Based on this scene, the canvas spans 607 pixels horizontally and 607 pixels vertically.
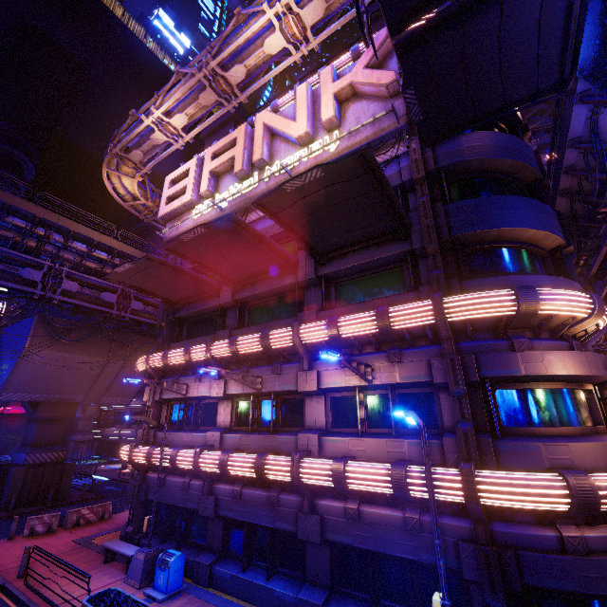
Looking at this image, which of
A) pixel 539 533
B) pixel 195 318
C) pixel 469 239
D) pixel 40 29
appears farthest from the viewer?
pixel 40 29

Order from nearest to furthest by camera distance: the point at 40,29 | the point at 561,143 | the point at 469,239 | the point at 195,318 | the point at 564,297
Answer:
the point at 564,297
the point at 469,239
the point at 561,143
the point at 195,318
the point at 40,29

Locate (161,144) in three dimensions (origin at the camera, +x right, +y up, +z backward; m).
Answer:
(-10.07, 11.28, -21.55)

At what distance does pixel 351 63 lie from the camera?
15031mm

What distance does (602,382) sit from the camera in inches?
362

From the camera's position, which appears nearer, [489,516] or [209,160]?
[489,516]

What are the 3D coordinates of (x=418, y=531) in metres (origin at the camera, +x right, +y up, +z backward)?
(3.17, -6.26, -8.34)

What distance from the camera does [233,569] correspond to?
11.4m

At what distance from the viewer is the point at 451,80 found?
9.34 metres

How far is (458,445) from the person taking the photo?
330 inches

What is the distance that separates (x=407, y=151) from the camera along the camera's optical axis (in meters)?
12.1

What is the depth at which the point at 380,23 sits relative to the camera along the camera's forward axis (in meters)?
18.5

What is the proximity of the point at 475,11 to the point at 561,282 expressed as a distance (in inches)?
306

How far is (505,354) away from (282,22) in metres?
18.2

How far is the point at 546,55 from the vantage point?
8.64 metres

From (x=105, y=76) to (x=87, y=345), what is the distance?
201ft

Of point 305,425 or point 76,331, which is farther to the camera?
point 76,331

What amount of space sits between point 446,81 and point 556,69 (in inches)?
122

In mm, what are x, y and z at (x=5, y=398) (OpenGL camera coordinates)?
(-22620, -7228, -23016)

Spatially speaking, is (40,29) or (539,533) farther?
(40,29)

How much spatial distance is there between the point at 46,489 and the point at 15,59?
68433 millimetres

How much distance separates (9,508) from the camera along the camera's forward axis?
20.9 metres

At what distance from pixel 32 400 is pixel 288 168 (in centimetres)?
2725
